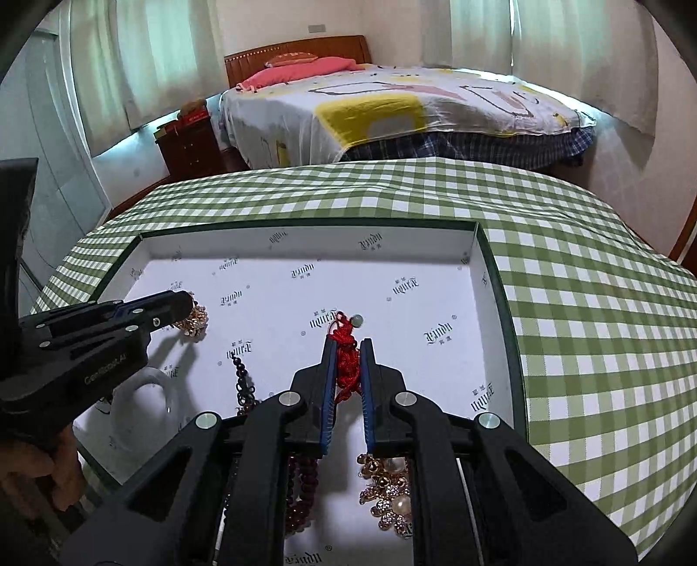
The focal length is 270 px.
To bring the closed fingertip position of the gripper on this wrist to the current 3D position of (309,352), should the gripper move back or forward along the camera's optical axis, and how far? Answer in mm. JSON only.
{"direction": "forward", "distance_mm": 25}

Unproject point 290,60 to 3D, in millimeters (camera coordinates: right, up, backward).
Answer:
(-447, 1677, -1496)

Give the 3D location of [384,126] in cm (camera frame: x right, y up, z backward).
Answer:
(6.5, 28.1, -42.8)

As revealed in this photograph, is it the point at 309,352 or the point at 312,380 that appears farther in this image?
the point at 309,352

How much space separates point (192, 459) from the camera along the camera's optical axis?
0.148 feet

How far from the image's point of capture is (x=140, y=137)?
1.517 m

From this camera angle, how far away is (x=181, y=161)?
1.614 meters

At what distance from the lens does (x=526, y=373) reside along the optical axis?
0.127 m

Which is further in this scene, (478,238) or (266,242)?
(266,242)

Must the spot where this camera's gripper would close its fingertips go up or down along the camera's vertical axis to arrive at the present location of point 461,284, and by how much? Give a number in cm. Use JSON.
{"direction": "up", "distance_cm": 3.4}

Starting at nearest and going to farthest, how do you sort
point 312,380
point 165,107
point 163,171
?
point 312,380, point 165,107, point 163,171

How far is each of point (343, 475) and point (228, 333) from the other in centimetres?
11.8

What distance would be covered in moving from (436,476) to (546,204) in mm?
361

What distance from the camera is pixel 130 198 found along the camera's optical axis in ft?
5.809

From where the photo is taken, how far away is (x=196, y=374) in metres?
0.148

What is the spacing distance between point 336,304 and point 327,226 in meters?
0.057

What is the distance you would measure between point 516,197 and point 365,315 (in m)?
0.270

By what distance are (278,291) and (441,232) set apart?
12.3 cm

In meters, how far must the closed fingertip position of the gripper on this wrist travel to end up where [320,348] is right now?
0.032

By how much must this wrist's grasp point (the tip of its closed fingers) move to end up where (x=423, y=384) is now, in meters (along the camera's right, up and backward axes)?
(0.039, -0.019, -0.004)

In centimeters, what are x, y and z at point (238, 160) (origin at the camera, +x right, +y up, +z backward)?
(-88.5, 96.7, -187.9)

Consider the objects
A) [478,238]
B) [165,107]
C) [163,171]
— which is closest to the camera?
[478,238]

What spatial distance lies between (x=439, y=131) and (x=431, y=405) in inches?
21.76

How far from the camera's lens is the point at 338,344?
4.57 inches

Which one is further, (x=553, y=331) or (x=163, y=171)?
(x=163, y=171)

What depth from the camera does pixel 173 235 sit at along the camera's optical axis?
0.220 meters

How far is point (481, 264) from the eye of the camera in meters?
0.160
